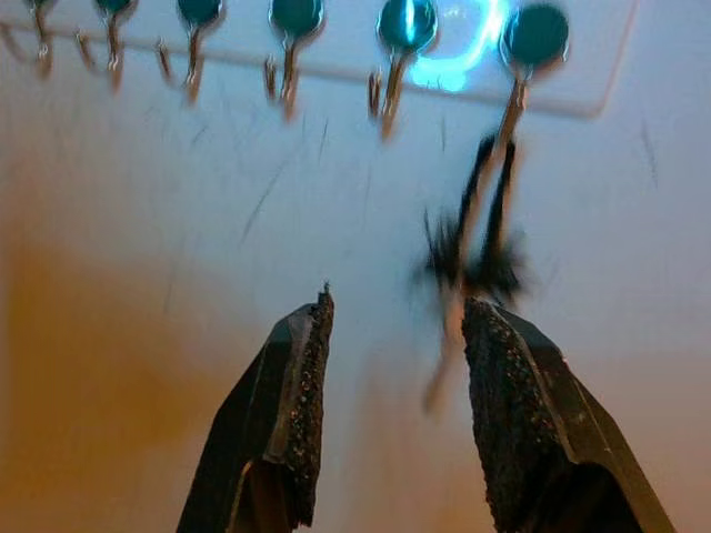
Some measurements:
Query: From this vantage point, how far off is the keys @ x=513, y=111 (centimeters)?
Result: The keys @ x=513, y=111 sits 15.2 cm from the camera.
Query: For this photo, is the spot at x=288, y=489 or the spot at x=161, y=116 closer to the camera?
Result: The nearer to the camera, of the spot at x=288, y=489 and the spot at x=161, y=116, is the spot at x=288, y=489.
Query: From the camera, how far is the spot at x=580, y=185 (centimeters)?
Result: The range from the camera to the spot at x=580, y=185 is 14.8 cm.
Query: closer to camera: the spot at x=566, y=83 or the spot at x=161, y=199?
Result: Of the spot at x=566, y=83 and the spot at x=161, y=199, nearest the camera position is the spot at x=566, y=83.
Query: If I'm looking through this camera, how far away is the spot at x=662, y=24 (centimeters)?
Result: From the lens, the spot at x=662, y=24 is about 13.6 cm away.
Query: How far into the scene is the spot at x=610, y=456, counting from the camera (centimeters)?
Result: Seen from the camera, the spot at x=610, y=456 lies at a depth of 6.6 cm.
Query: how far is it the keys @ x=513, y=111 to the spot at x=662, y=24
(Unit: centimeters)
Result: The keys @ x=513, y=111 and the spot at x=662, y=24 sit about 4.7 cm from each other.
